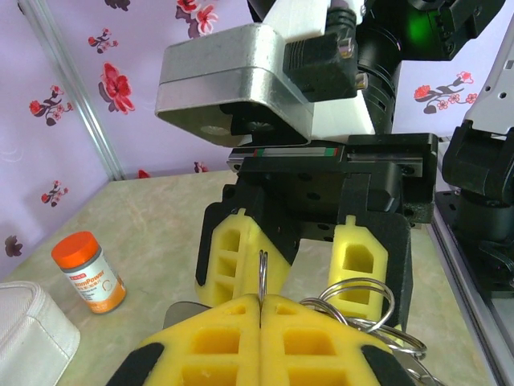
(1) What's the distance from my viewpoint to the orange-capped pill bottle?
A) 70.1cm
B) 38.4cm
Solution: B
(2) How long would the orange-capped pill bottle be if I held it up to a ruler?
A) 18.1cm
B) 7.3cm
C) 11.5cm
Solution: C
